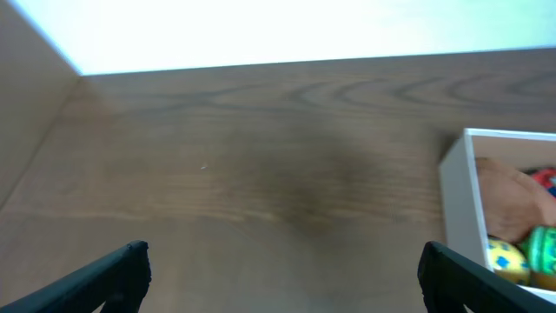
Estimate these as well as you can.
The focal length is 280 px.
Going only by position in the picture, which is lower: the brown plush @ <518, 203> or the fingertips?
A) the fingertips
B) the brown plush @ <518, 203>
A
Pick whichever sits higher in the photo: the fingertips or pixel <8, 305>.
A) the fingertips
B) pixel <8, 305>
A
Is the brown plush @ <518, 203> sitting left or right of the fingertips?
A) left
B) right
B
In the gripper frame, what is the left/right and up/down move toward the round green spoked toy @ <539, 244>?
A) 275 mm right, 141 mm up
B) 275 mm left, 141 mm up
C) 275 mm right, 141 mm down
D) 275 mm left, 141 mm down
C
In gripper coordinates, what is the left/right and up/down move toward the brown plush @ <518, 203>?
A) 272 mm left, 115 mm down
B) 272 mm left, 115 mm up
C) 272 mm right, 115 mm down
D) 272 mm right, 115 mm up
C
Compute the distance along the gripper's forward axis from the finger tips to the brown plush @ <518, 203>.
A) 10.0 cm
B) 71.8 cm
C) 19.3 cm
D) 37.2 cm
C
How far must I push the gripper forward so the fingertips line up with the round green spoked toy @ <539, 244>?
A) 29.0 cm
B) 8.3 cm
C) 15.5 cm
C
